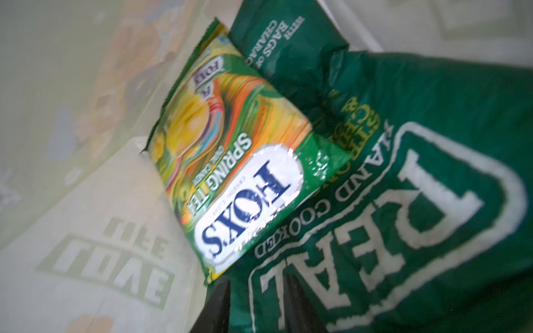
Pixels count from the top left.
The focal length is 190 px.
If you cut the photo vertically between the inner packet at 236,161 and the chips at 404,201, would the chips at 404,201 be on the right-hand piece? yes
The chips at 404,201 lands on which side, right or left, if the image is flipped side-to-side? left
